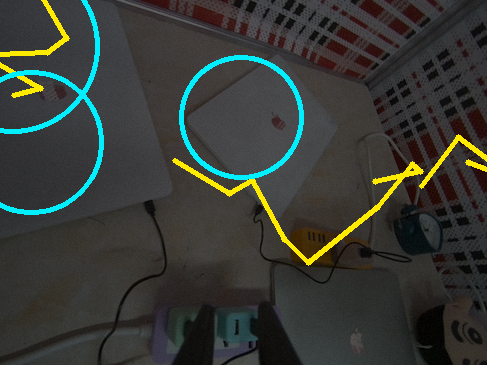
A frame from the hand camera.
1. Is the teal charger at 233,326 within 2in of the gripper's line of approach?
no
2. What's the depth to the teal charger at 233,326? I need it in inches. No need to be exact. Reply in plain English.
Close to 8in.
